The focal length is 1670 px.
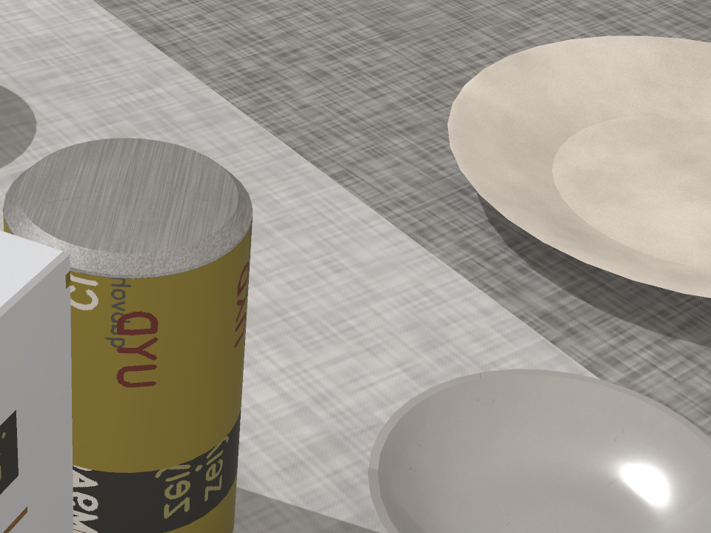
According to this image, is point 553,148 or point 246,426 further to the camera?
point 553,148

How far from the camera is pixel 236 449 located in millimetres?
486

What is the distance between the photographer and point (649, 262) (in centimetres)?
64.7

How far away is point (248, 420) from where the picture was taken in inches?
22.05

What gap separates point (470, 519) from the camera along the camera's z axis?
1.715ft

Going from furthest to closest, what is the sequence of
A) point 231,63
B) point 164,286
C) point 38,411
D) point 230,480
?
point 231,63, point 230,480, point 164,286, point 38,411

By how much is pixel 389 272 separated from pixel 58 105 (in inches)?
7.14

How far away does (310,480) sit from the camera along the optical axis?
53.7 cm

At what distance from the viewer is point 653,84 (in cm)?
76.9

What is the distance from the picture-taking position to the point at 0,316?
25.4cm

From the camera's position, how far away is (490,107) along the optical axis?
72.4 centimetres

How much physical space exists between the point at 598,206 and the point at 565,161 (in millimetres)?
37

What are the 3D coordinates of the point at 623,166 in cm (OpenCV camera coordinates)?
(11.5, -4.3, 71.7)

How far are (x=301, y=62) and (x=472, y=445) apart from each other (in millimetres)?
289

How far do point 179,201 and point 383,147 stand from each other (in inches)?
11.31

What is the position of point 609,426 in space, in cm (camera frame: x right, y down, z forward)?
(8.4, 5.3, 54.9)

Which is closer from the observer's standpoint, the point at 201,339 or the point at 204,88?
the point at 201,339
